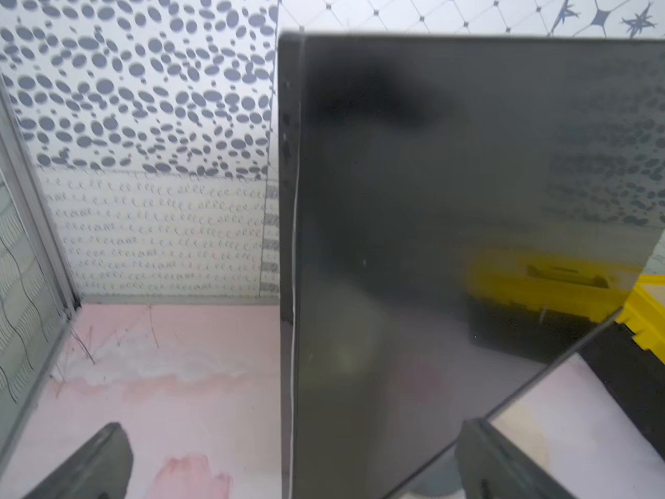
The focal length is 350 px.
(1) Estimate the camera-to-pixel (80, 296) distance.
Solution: ~66.6 centimetres
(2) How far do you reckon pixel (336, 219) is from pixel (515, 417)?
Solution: ~66.1 centimetres
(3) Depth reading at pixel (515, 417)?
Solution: ~64.4 centimetres
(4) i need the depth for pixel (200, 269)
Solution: ~68.4 centimetres
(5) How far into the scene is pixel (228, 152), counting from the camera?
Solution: ~56.6 centimetres
